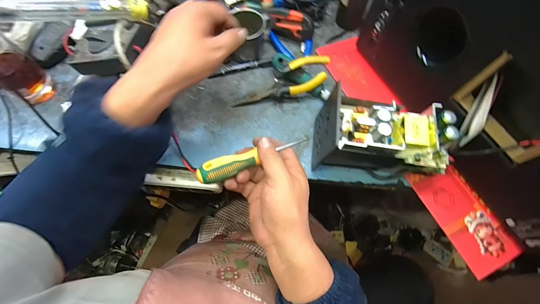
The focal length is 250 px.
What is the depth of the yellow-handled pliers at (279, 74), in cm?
40.3
